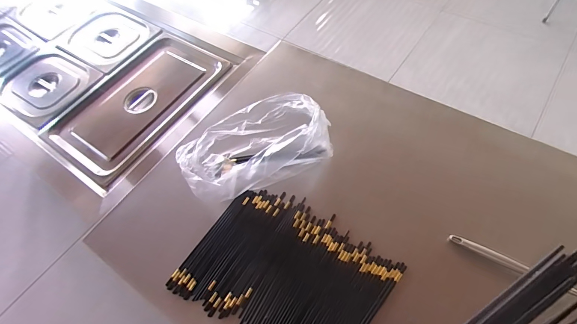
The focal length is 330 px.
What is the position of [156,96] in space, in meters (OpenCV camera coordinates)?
(-0.427, -0.212, 1.059)

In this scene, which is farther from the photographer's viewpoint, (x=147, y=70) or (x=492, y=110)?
(x=492, y=110)

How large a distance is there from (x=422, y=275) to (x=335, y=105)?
1.669 feet

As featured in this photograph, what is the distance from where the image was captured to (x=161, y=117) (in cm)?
99.0

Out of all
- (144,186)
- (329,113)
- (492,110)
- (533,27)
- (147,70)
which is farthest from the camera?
(533,27)

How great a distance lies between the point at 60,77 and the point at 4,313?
3.968 ft

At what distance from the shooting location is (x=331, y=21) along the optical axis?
238.1 centimetres

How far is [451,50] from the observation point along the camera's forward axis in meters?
1.894

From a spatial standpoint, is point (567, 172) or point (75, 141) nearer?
point (567, 172)

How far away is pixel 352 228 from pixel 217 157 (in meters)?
0.366

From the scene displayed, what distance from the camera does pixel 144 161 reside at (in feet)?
2.899

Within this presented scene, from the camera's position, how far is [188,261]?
2.288ft

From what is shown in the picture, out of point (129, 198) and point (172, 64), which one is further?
point (172, 64)

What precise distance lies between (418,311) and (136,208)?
690 mm

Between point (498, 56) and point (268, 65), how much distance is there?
1.557 meters

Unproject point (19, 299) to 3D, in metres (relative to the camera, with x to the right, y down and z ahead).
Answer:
(-1.295, 0.662, 1.580)

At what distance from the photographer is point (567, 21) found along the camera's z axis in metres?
2.021

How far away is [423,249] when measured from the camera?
2.245 feet

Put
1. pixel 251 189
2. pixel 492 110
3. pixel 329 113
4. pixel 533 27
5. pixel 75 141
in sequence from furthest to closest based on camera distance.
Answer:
pixel 533 27
pixel 492 110
pixel 75 141
pixel 329 113
pixel 251 189

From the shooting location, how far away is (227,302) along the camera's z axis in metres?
0.650

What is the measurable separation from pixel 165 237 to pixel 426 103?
2.824 feet

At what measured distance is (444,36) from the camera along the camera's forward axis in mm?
1947

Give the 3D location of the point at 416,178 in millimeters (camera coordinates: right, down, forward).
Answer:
(364, 48, 933)
